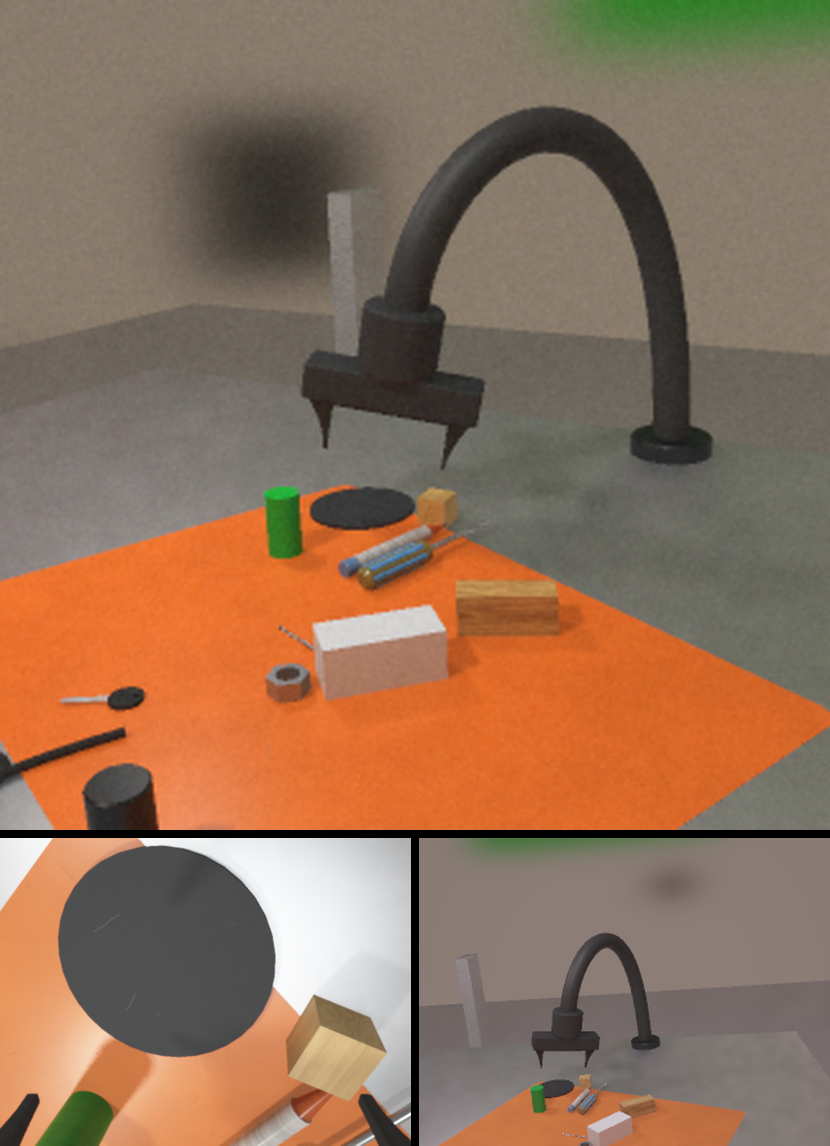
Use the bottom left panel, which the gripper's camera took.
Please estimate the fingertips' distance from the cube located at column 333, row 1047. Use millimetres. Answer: 59 mm
